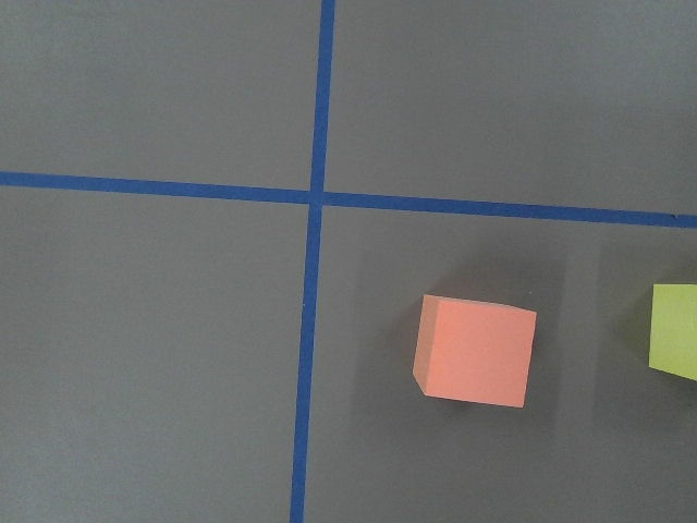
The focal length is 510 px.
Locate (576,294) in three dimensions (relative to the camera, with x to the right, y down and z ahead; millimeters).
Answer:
(169, 23, 374)

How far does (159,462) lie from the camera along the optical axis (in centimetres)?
37.5

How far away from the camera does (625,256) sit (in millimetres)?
373

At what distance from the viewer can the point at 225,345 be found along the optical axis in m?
0.373

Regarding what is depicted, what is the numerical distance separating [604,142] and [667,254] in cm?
9.5

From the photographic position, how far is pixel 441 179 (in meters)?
0.371

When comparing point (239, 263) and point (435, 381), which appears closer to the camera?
point (435, 381)

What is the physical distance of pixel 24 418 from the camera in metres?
0.373

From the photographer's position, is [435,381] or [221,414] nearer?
[435,381]

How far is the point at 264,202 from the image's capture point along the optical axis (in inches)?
14.58

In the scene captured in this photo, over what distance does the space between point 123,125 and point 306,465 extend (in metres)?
0.284

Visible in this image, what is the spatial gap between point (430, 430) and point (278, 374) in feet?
0.396

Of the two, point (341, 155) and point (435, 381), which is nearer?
point (435, 381)

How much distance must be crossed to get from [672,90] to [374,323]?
0.915 ft

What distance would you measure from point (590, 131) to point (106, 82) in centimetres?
35.6

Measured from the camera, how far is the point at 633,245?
1.224 ft

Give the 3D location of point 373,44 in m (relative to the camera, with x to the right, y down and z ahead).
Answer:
(0.018, -0.160, 0.368)

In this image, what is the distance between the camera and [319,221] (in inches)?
14.61

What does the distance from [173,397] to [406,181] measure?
234mm

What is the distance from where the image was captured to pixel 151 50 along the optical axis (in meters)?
0.367

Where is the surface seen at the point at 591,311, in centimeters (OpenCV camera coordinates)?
(18.0, 3.5, 37.4)
